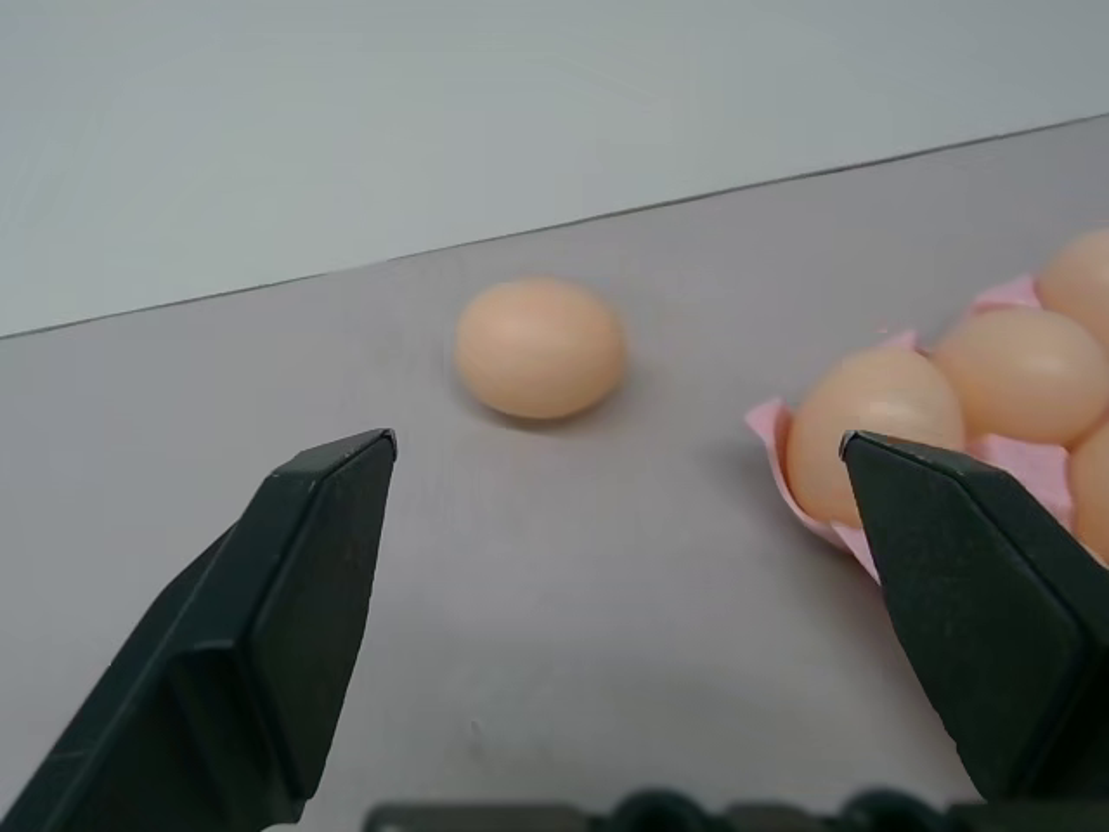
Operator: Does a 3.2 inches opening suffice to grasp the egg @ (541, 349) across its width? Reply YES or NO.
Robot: YES
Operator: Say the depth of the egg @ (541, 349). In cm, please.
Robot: 19.1
